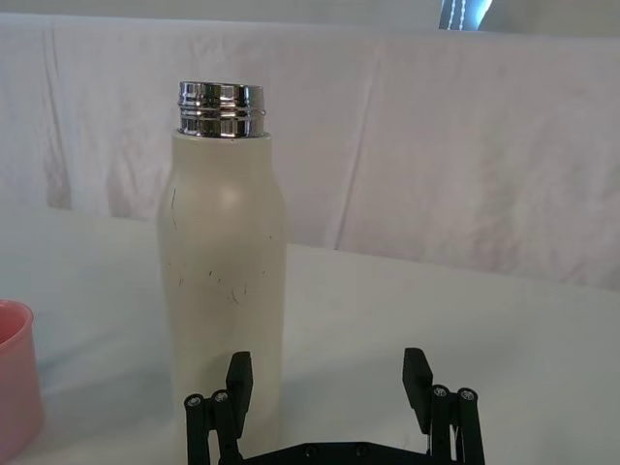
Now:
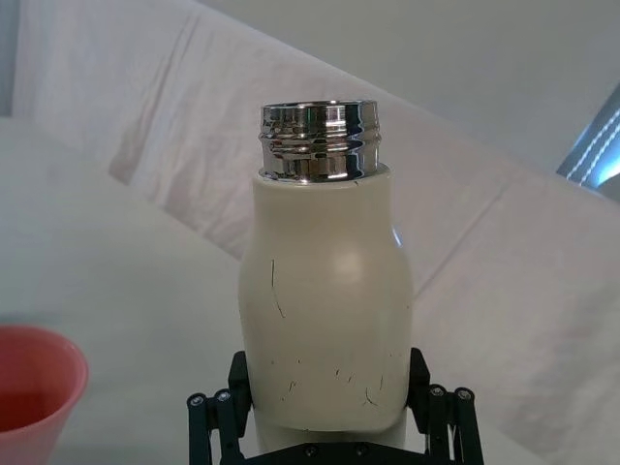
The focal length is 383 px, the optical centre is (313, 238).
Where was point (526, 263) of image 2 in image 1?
[424, 117]
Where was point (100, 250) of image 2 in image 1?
[54, 262]
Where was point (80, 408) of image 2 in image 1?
[67, 365]
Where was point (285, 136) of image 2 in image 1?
moved
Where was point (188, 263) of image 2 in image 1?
[140, 246]
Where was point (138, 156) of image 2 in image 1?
[66, 181]
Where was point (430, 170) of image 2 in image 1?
[310, 73]
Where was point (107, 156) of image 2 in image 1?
[40, 194]
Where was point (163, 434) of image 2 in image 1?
[143, 359]
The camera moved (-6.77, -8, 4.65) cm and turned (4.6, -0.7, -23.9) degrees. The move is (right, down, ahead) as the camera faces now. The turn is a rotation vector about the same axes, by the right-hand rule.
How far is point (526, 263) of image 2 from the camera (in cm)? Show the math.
Match in image 1: (424, 117)
Lens distortion: small
With the camera's turn undone = (424, 117) rotated by (-4.6, 0.7, 23.9) degrees = (460, 204)
Parallax in x = 460 - 526 = -66 px
Pixels from centre = 460 - 313 = 147 px
Depth = (focal length * move right - pixels from centre * move ahead) / parallax = (383 * (-6.77) - 147 * 4.65) / (-66) = (-2592.91 - 683.55) / (-66) = -3276.46 / (-66) = 49.6 cm
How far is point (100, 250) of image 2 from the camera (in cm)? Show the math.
Match in image 1: (54, 262)
Lens distortion: small
With the camera's turn undone = (54, 262) rotated by (-4.6, 0.7, 23.9) degrees = (67, 187)
Parallax in y = 187 - 250 = -63 px
Pixels from centre = 187 - 238 = -51 px
Depth = (focal length * move down - pixels from centre * move ahead) / parallax = (383 * (-8) - (-51) * 4.65) / (-63) = (-3064 - (-237.15)) / (-63) = -2826.85 / (-63) = 44.9 cm
